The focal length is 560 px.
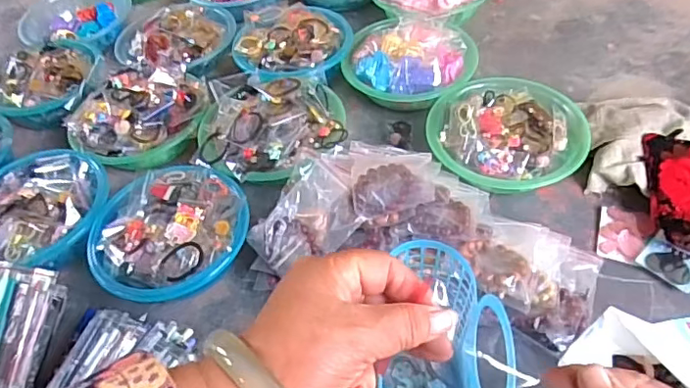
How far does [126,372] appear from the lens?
24.0 centimetres

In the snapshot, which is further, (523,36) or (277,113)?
(523,36)

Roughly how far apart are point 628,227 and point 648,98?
0.280 m

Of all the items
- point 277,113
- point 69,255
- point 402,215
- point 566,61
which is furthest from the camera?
point 566,61

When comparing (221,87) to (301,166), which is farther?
(221,87)

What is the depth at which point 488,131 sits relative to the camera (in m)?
0.866

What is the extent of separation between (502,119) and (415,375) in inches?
17.18

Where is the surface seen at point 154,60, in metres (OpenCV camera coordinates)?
(-0.355, -0.249, 1.043)

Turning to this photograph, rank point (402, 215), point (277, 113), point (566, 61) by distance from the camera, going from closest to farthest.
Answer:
point (402, 215)
point (277, 113)
point (566, 61)

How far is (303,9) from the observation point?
3.626ft

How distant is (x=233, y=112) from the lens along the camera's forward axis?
0.928 metres

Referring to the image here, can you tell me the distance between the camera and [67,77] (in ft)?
3.509

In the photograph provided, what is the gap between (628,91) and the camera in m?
1.006

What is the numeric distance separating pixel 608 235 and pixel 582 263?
2.67 inches

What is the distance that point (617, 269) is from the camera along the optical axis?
77.1cm

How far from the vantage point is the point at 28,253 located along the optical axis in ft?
2.603

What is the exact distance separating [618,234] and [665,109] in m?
0.234

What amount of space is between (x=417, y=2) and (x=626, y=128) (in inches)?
18.21

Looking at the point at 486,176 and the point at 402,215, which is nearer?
the point at 402,215

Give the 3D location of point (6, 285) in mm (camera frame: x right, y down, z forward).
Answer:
(-445, 121, 738)

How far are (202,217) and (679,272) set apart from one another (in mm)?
671

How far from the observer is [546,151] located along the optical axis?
0.855 metres

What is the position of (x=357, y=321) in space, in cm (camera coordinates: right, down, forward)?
(0.5, 5.7, 25.1)
